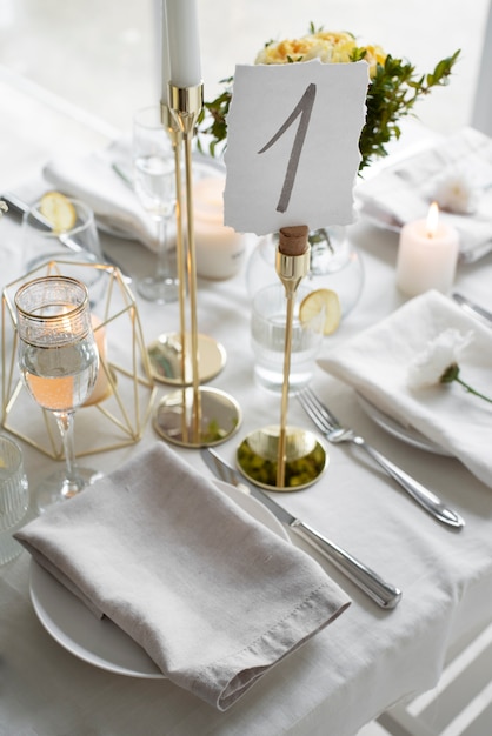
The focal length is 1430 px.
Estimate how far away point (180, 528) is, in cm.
113.1
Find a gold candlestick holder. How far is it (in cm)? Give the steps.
Pixel: (193, 349)
Endpoints: (179, 88), (197, 445)
Size in the image = √((197 - 179)² + (445 - 88)²) = 357 px
Real size ≈ 32.2 cm
Depth = focal length × real size / size in the image = 1430 × 32.2 / 357 = 129.0 cm
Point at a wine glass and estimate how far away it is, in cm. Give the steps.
Pixel: (57, 366)
Endpoints: (52, 276), (66, 497)
Size in the image = √((66 - 52)² + (497 - 276)²) = 221 px
Real size ≈ 17.1 cm
Depth = focal length × real size / size in the image = 1430 × 17.1 / 221 = 110.6 cm
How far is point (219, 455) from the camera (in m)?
1.257
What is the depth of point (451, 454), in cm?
123.6
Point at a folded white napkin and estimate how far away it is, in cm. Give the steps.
Pixel: (186, 575)
Endpoints: (59, 504), (304, 641)
Size in the image = √((304 - 59)² + (641 - 504)²) = 281 px
Real size ≈ 21.3 cm
Depth = focal length × real size / size in the image = 1430 × 21.3 / 281 = 108.4 cm
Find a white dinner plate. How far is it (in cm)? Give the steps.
Pixel: (104, 631)
Endpoints: (59, 643), (273, 516)
Size in the image = √((273 - 59)² + (643 - 516)²) = 249 px
Real size ≈ 18.5 cm
Depth = focal length × real size / size in the image = 1430 × 18.5 / 249 = 106.2 cm
